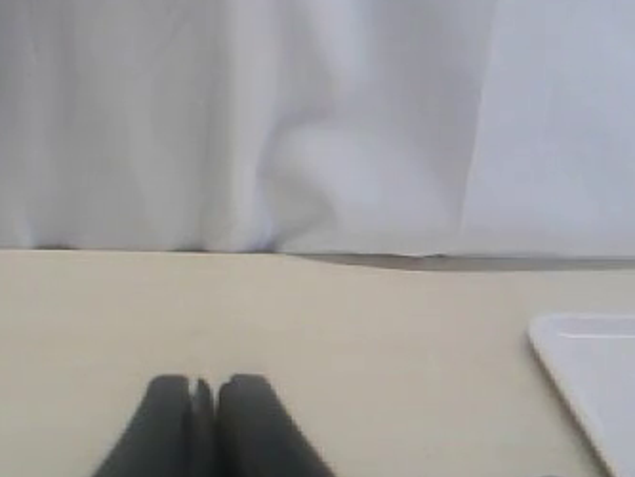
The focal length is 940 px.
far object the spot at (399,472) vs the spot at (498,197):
The spot at (498,197).
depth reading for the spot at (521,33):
66.4cm.
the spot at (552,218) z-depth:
73.0cm.
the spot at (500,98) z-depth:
68.3cm.
